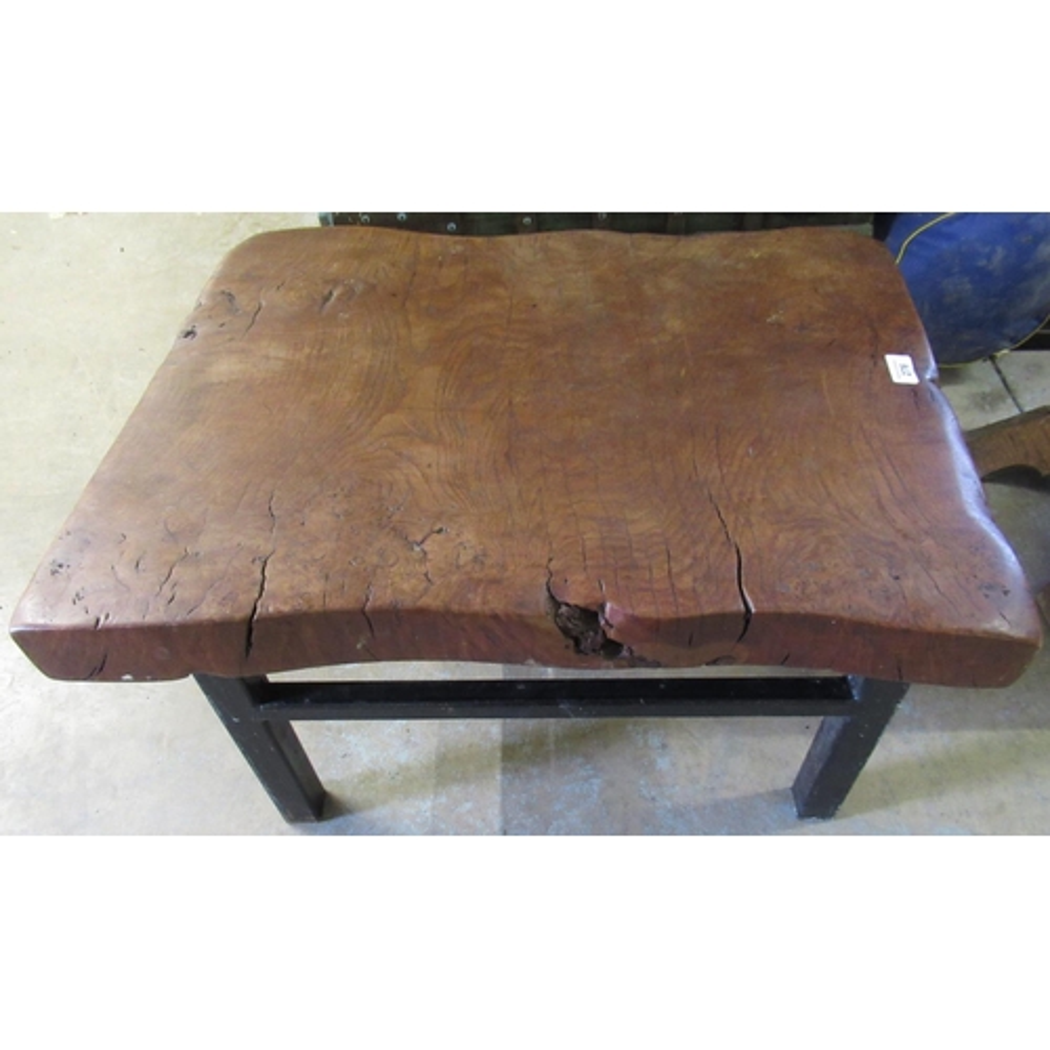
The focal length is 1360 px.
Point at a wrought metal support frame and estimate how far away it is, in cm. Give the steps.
Pixel: (555, 700)
Edge pixels: (221, 719), (889, 719)
Span in pixels = 889 - 221 = 668 px
True span ≈ 68.0 cm
Depth = focal length · true span / span in pixels = 1360 · 68.0 / 668 = 138.4 cm
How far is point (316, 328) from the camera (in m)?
1.451
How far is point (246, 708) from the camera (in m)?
1.365
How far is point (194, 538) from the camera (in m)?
1.252
